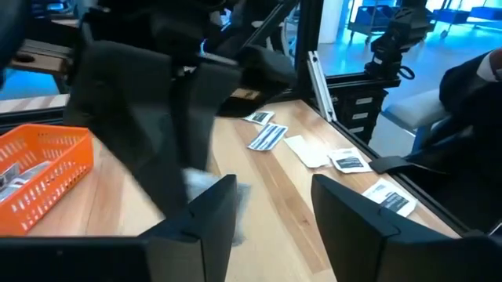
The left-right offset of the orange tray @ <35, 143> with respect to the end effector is 34.2 cm left.
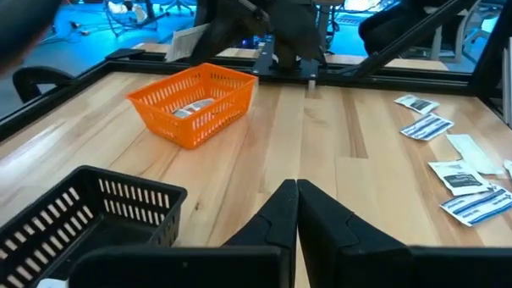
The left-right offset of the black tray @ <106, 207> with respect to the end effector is 17.6 cm left.
